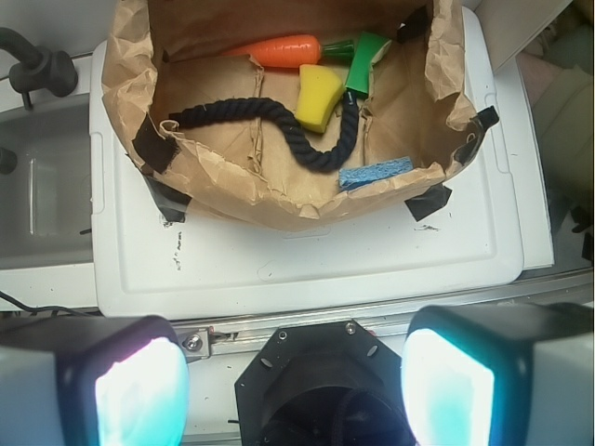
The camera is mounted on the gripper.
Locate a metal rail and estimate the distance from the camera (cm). (390, 311), 27.9 cm
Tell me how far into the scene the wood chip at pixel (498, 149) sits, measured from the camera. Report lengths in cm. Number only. not found
